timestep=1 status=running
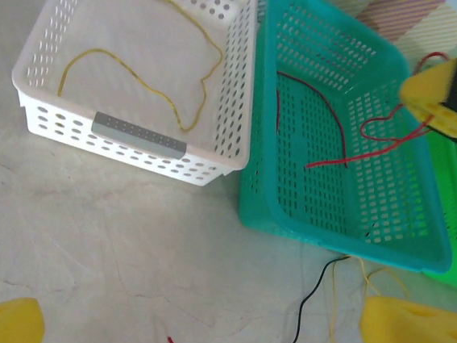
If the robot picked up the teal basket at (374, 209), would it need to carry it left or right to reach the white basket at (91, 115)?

left

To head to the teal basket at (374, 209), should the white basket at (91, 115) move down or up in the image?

down

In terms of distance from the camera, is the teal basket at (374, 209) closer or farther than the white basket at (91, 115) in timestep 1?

farther

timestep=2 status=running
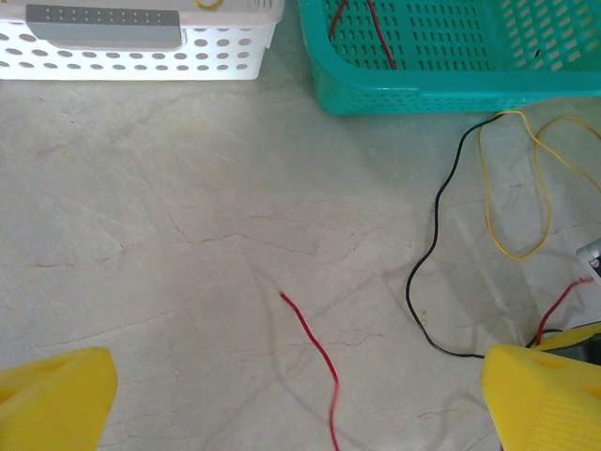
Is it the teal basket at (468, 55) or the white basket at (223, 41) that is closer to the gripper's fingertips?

white basket

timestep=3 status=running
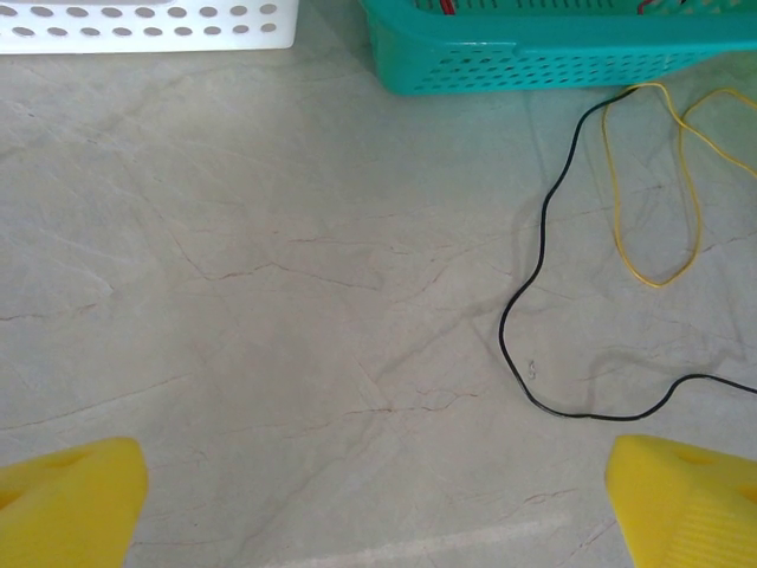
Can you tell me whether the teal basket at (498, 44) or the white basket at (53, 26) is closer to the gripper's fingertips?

teal basket

